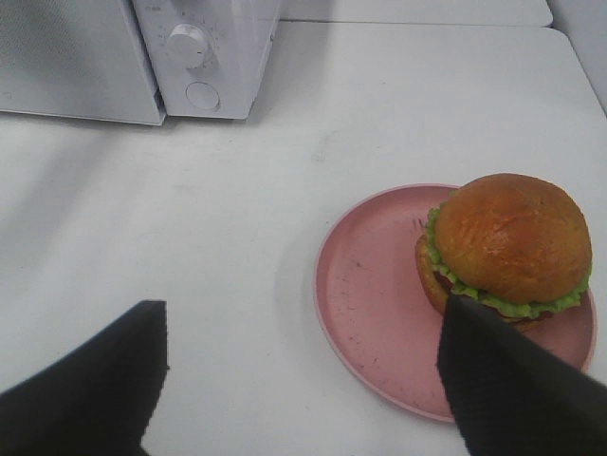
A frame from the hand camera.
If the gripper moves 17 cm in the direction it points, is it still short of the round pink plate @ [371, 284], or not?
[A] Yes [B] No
A

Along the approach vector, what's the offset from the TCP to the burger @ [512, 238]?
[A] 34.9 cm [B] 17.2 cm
B

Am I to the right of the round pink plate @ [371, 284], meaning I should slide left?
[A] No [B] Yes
A

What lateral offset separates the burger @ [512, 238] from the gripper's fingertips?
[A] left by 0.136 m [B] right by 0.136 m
B

